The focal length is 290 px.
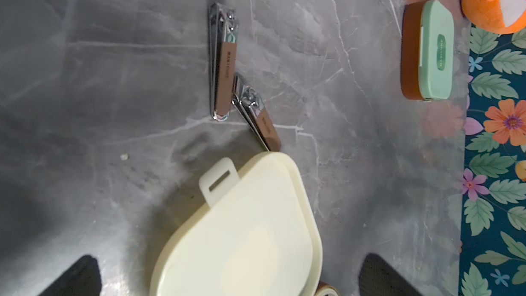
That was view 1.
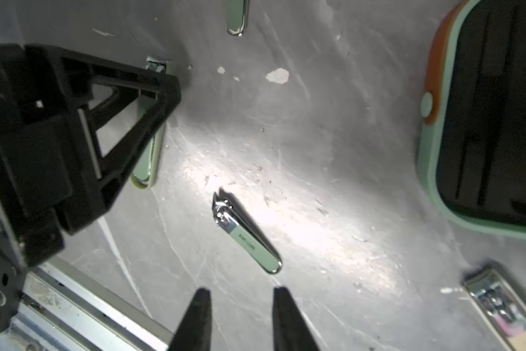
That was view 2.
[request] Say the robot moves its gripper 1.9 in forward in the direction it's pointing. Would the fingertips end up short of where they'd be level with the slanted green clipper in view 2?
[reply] Yes.
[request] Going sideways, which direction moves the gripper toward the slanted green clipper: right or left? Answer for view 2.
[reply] Right.
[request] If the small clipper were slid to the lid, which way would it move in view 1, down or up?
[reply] Down.
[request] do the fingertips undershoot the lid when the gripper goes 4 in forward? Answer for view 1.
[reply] No.
